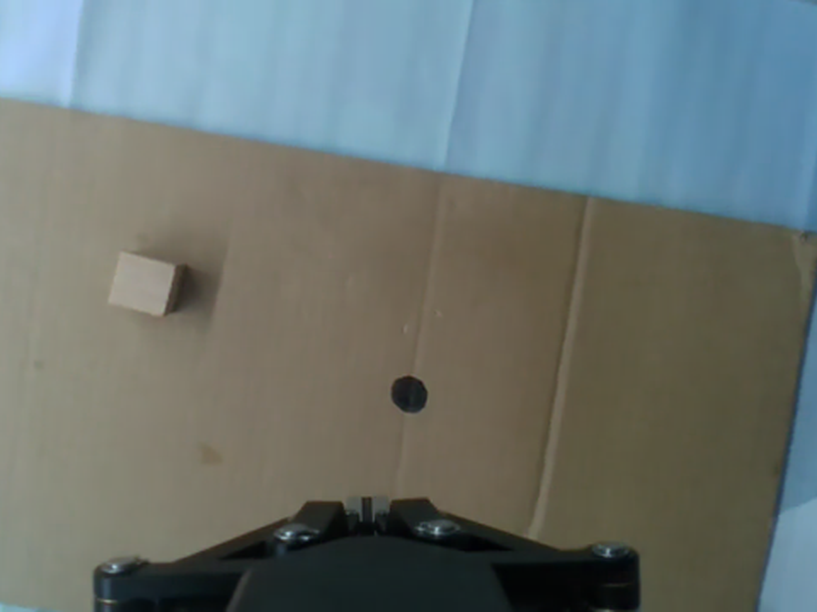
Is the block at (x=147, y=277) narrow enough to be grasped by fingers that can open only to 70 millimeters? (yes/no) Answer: Yes.
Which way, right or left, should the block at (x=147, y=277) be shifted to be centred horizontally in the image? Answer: right
